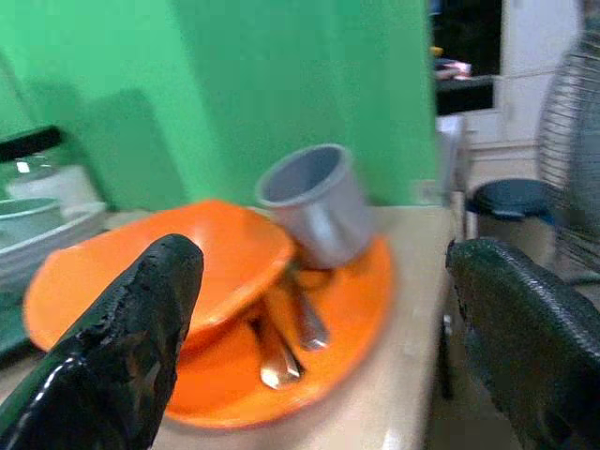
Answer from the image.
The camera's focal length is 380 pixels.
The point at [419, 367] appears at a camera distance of 23.0 centimetres.
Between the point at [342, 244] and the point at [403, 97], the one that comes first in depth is the point at [342, 244].
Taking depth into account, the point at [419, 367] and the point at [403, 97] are 23.2 centimetres apart.
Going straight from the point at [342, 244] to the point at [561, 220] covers 45.2 centimetres.
